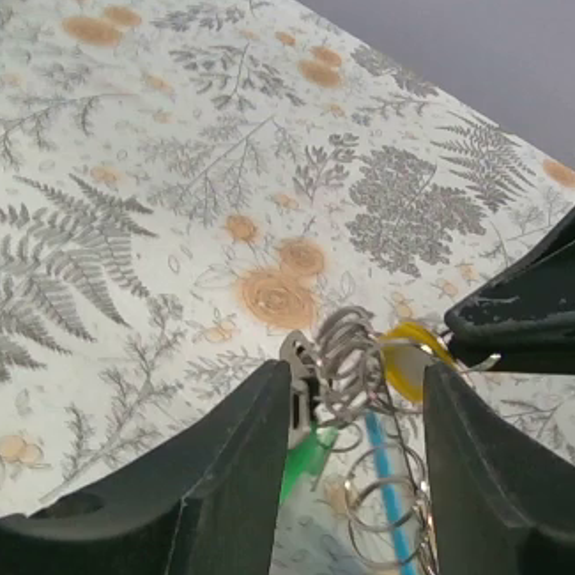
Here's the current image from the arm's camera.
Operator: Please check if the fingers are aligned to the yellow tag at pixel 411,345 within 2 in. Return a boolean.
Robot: True
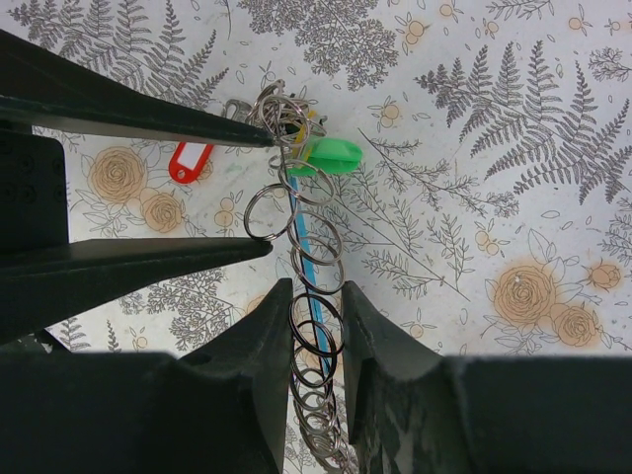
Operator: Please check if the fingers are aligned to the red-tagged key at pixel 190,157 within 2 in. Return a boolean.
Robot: False
